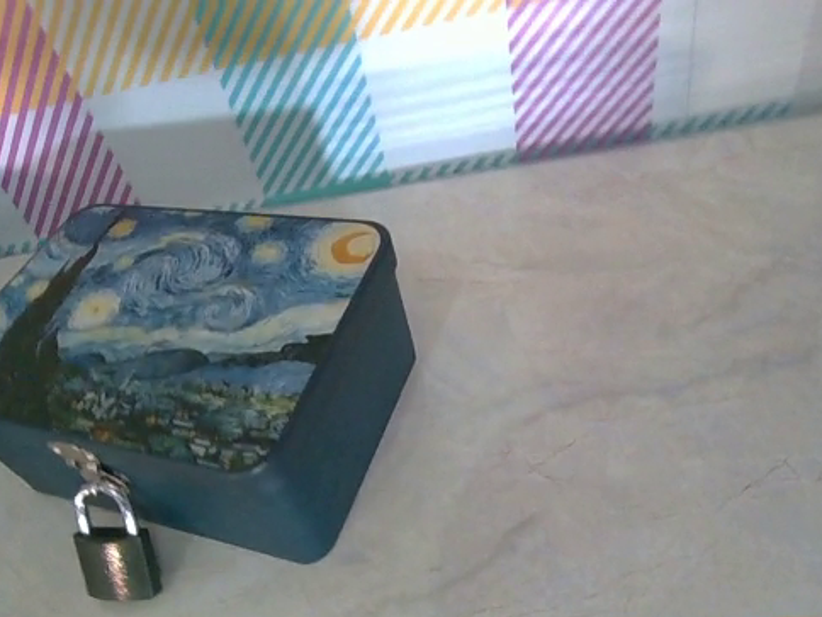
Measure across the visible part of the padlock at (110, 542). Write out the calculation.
Physical size ≈ 2.9 cm
Opposite edges: (76, 551), (147, 533)
Size in the image = √((147 − 76)² + (551 − 533)²) = 73 px
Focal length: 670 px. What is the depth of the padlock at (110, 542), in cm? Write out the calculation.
Distance from the camera = focal length × physical size ÷ size in the image = 670 × 2.9 ÷ 73 = 26.6 cm
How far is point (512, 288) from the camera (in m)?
0.35
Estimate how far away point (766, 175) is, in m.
0.37
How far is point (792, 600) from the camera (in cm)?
23.2
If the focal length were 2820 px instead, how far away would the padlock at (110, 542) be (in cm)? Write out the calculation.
Distance from the camera = focal length × physical size ÷ size in the image = 2820 × 2.9 ÷ 73 = 112.0 cm
